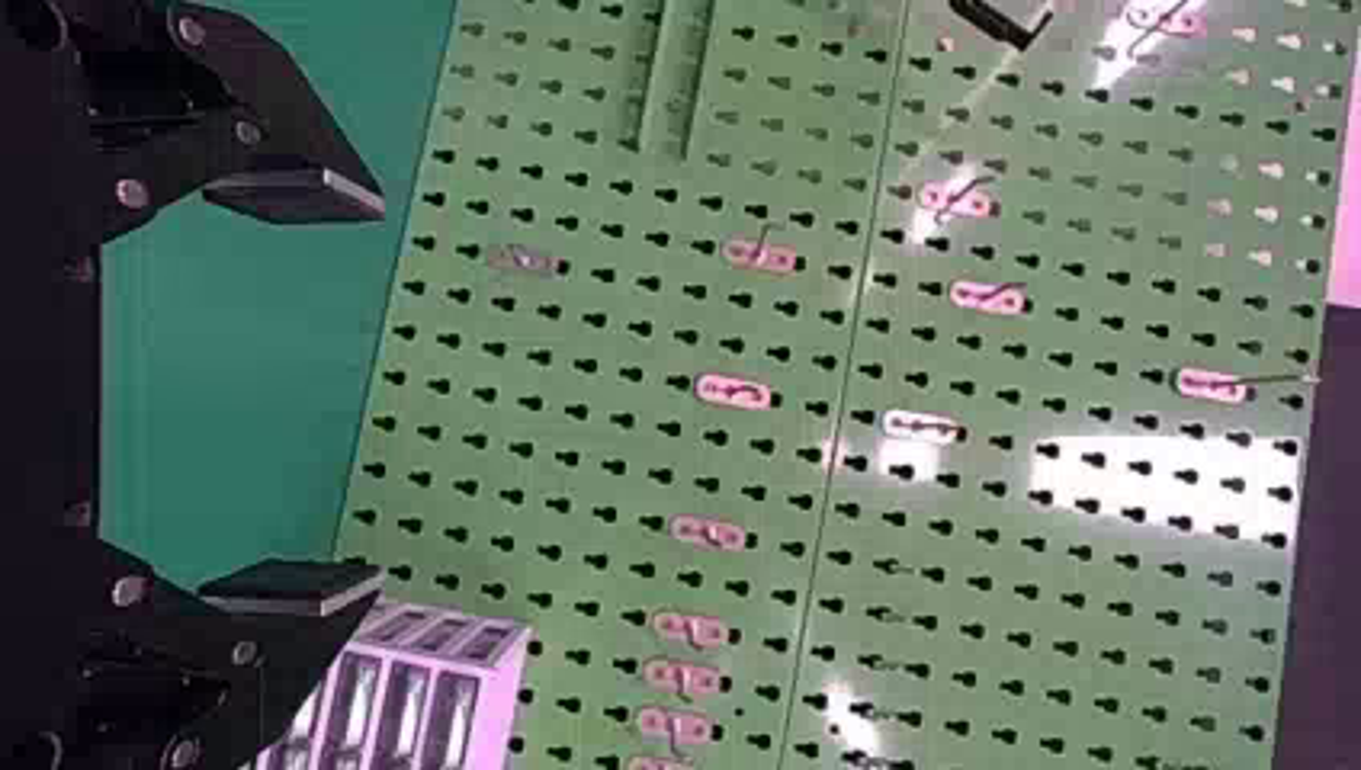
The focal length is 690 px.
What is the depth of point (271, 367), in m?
0.560
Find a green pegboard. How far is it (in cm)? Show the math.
Position in the image: (999, 595)
Edges: (373, 385), (1304, 385)
Apparent size = 1304 - 373 = 931 px
Real size ≈ 99.7 cm
Distance = focal length * real size / apparent size = 690 * 99.7 / 931 = 73.9 cm
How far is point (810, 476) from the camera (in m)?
0.730
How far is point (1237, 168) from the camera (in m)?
0.756
